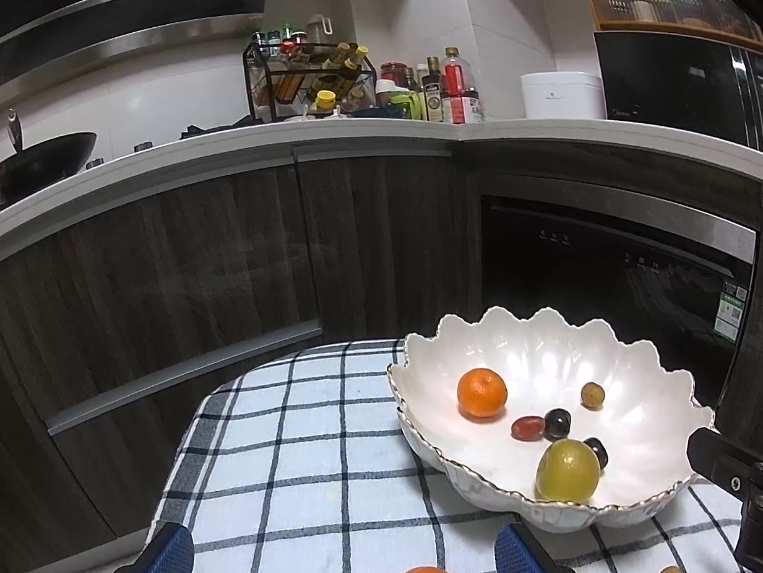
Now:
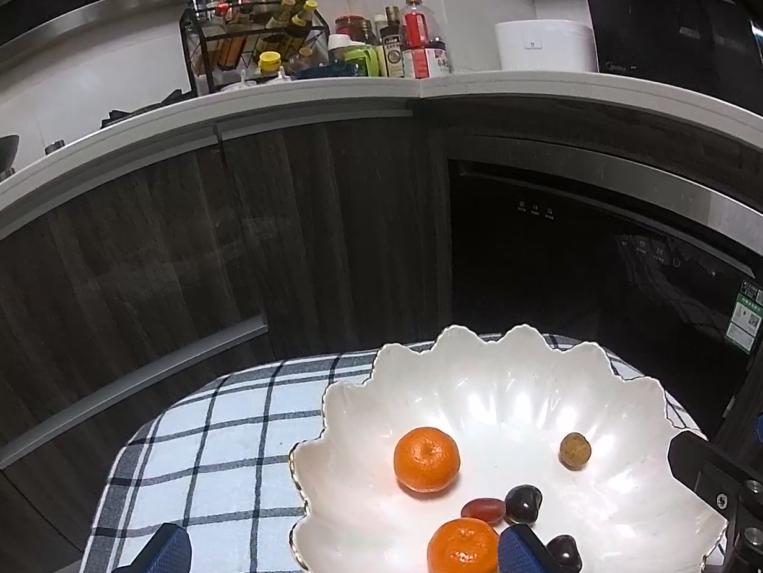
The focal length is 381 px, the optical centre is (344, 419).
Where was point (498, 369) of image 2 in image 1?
[529, 336]
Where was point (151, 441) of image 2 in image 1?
[237, 390]
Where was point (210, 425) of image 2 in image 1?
[292, 380]
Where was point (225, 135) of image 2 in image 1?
[300, 158]
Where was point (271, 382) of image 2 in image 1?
[343, 354]
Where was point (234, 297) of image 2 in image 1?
[296, 299]
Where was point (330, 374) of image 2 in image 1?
[393, 350]
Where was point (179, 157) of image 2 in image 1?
[261, 172]
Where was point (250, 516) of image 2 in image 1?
[338, 437]
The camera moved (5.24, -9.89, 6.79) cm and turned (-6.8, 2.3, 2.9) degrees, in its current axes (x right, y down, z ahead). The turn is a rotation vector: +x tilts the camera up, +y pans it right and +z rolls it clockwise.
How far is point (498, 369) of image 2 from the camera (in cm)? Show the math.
Same point in image 1: (529, 336)
Lens distortion: too large to triangulate
Estimated depth ≈ 30.1 cm
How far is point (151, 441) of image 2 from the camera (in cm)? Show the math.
Same point in image 1: (237, 390)
Lens distortion: too large to triangulate
Estimated depth ≈ 35.3 cm
